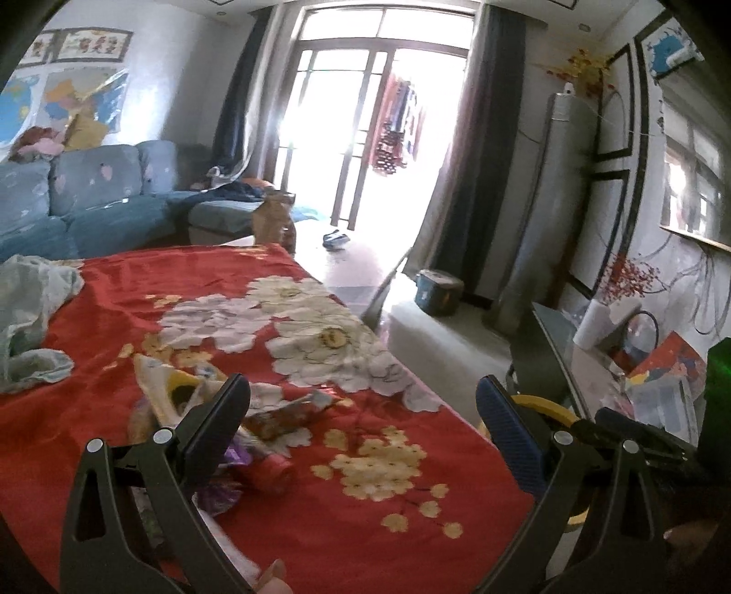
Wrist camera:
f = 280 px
> Is pixel (x=274, y=161) more in the foreground than pixel (x=571, y=304)? True or false?
False
> Is pixel (x=527, y=349) more in the foreground than pixel (x=461, y=172)? True or false?
True
> Is pixel (x=563, y=435) more in the foreground than pixel (x=576, y=155)? True or false?
True
